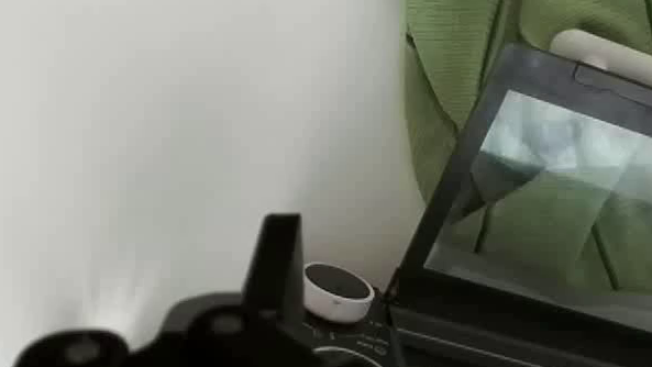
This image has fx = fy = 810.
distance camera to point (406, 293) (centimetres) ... 49
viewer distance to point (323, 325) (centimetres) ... 42
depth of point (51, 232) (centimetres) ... 49
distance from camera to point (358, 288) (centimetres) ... 45
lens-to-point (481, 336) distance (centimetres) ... 49
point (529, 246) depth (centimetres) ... 49
